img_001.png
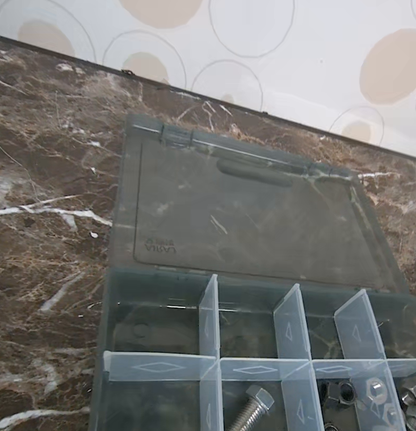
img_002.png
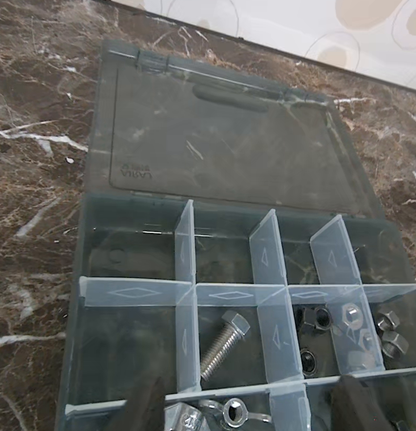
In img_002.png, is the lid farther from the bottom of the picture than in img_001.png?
yes

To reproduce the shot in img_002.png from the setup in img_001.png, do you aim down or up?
down

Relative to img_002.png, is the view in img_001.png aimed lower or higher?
higher

